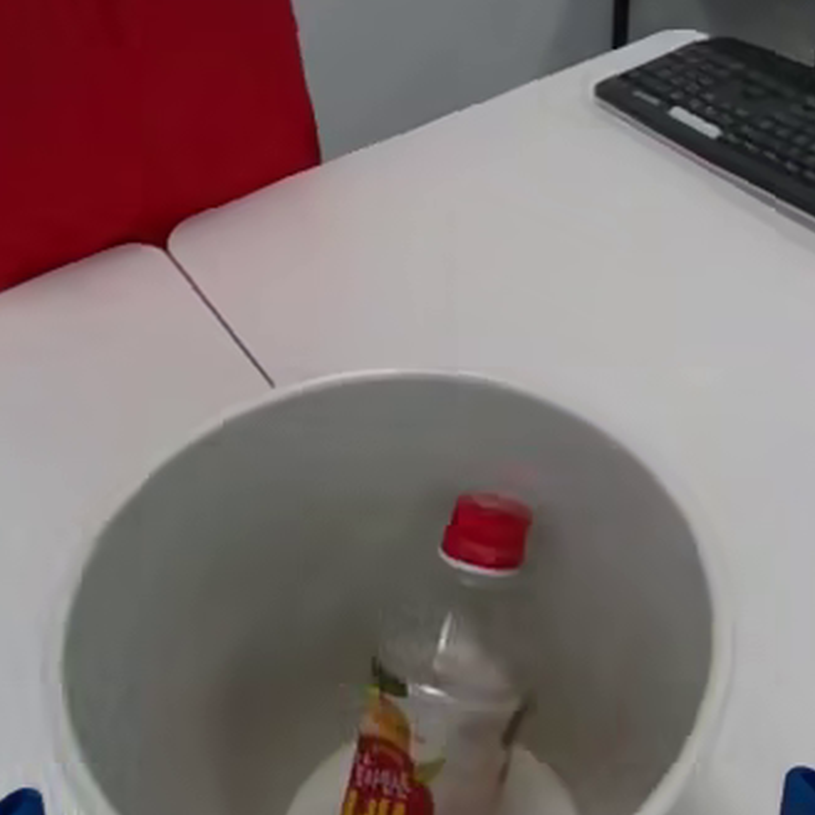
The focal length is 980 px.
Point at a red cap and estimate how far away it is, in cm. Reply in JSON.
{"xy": [479, 528], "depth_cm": 37.2}
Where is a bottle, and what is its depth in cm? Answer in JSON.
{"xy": [444, 704], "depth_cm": 36.0}
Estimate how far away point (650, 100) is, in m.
0.883
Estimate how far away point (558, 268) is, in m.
0.761
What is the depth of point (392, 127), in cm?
197.2
